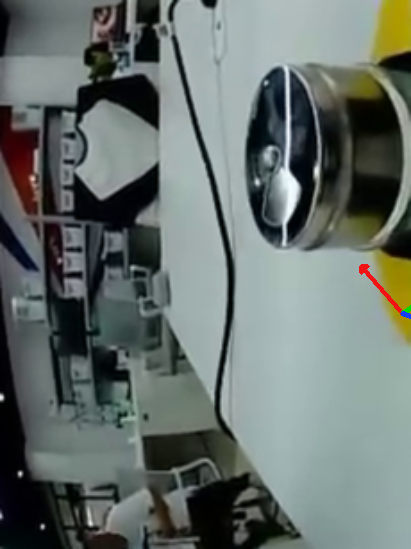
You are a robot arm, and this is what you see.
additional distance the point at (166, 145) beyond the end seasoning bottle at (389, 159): 79 cm
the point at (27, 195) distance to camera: 475 cm
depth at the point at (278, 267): 31 cm
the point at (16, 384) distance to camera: 521 cm
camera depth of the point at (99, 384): 527 cm
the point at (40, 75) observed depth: 427 cm
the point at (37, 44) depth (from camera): 423 cm
